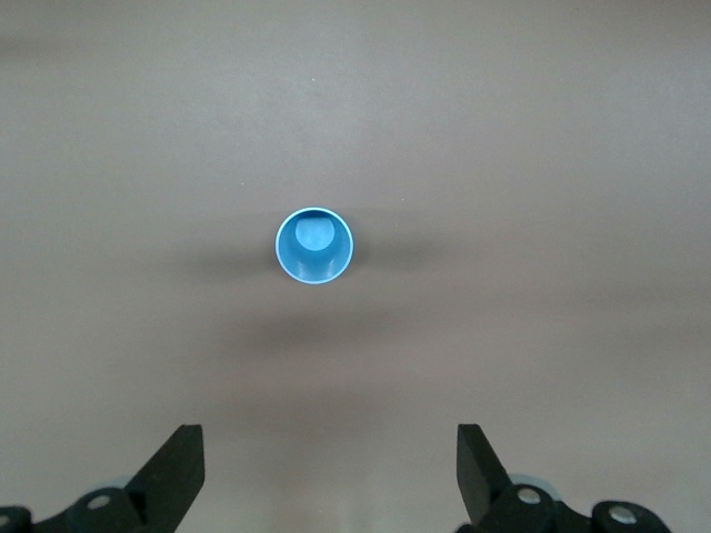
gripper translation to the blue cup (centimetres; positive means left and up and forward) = (4.4, 6.9, 37.3)
